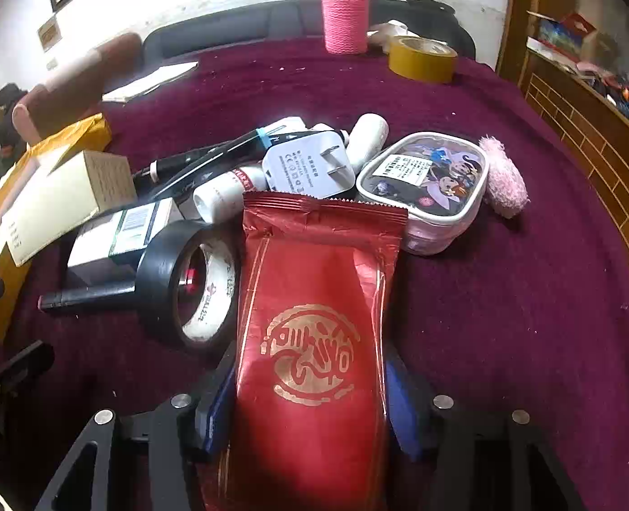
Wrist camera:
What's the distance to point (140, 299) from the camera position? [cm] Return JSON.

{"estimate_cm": 9.2}

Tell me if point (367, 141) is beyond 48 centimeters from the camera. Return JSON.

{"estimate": false}

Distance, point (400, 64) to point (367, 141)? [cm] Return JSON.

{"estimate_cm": 26.4}

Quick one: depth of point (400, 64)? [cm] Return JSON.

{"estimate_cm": 33.4}

